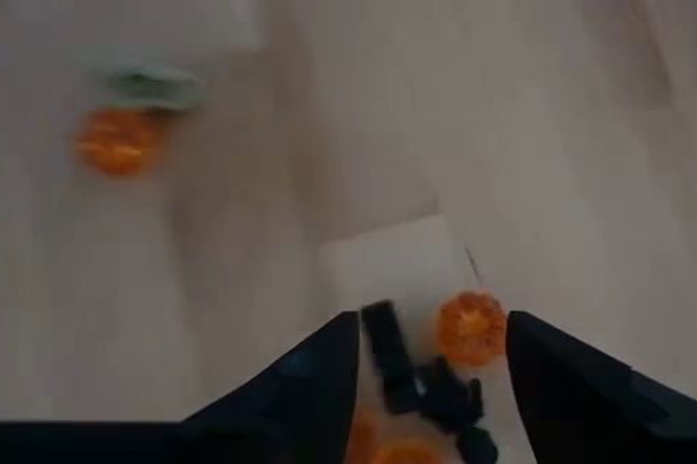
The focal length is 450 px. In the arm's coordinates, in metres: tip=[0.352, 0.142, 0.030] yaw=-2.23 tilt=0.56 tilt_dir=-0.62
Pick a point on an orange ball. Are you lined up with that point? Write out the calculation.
Orange ball: at (471, 318)
Going straight down, the gripper lands at: (423, 330)
Gap right in the picture ~ 0.016 m
Gap up in the picture ~ 0.004 m
Picture right, in the arm's axes = (cos(yaw), sin(yaw)) = (cos(-2.23), sin(-2.23)) = (-0.612, -0.790)
Picture up, in the arm's axes = (-sin(yaw), cos(yaw)) = (0.790, -0.612)
Move = gap right * picture right + gap up * picture up = 0.016 * (-0.612, -0.790) + 0.004 * (0.790, -0.612) = (-0.007, -0.015) m
Goal = tip + move = (0.352, 0.142) + (-0.007, -0.015) = (0.345, 0.127) m
Length of the move = sqrt((-0.007)**2 + (-0.015)**2) = 0.017 m
Lined up (within 0.02 m)? 0.017 < 0.02, so yes
